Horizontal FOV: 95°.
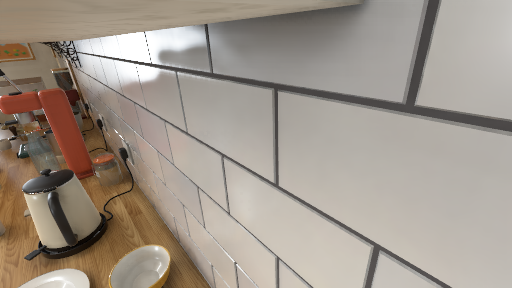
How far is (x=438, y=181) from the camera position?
0.132m

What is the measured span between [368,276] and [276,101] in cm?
16.5

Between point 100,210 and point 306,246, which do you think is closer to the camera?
point 306,246

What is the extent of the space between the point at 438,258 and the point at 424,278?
0.88 inches

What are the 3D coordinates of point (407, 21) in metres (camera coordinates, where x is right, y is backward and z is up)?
(0.077, -0.120, 0.062)

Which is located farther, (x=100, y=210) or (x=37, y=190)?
(x=100, y=210)

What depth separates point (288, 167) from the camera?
227mm

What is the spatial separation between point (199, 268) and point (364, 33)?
2.203 feet

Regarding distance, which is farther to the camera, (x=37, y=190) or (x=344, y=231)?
(x=37, y=190)

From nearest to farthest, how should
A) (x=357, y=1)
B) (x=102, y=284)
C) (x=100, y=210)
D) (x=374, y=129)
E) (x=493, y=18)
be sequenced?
1. (x=493, y=18)
2. (x=357, y=1)
3. (x=374, y=129)
4. (x=102, y=284)
5. (x=100, y=210)

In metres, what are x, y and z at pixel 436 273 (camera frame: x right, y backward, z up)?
(0.113, -0.149, -0.081)

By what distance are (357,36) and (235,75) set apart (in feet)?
0.437

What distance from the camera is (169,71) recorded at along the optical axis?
0.378 m

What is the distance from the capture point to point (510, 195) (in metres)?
0.111

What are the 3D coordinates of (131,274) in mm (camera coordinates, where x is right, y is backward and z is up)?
(-324, -618, -340)

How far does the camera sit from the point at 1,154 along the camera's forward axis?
1.388 meters

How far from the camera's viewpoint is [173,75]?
37.1 cm

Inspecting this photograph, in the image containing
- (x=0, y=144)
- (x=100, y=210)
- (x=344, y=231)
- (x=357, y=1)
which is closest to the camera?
(x=357, y=1)

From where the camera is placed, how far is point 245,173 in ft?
0.960

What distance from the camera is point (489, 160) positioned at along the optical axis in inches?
4.43

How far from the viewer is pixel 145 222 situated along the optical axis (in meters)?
0.814

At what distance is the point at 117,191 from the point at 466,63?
1.134 meters

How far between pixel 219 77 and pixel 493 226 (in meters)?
0.253
